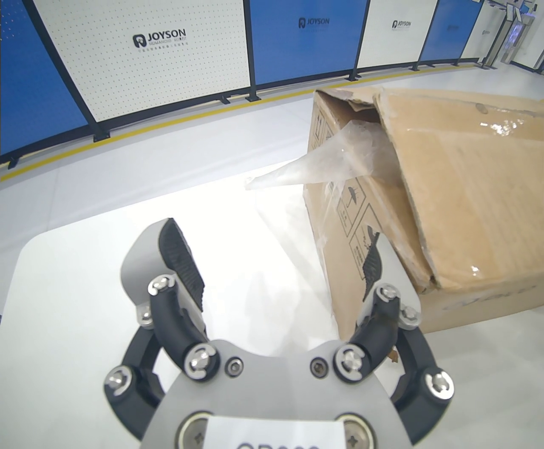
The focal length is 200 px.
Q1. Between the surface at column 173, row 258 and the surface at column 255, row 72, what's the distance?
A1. Close to 8.2 ft.

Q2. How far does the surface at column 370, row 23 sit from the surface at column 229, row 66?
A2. Estimated: 5.6 ft.

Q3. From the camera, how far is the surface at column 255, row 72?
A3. 6.6 ft.

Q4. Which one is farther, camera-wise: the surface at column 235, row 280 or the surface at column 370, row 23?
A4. The surface at column 370, row 23 is further.

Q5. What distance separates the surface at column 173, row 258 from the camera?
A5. About 0.3 ft from the camera.

